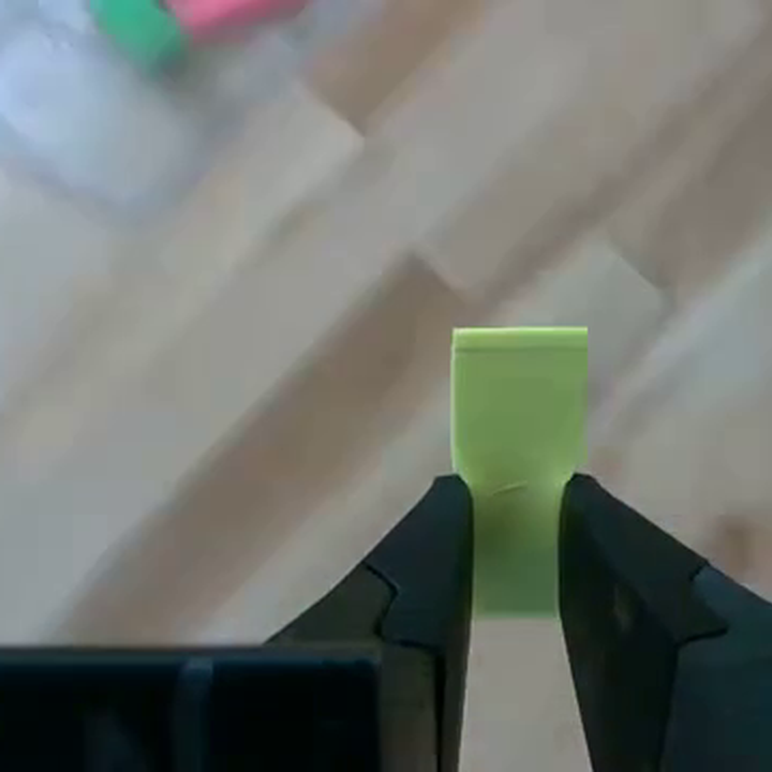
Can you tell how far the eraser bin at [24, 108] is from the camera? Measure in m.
0.27 metres
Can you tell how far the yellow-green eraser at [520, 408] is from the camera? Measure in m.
0.10 metres
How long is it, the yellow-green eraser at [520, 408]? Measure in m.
0.04 metres
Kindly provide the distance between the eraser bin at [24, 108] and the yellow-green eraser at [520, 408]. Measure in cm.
27 centimetres
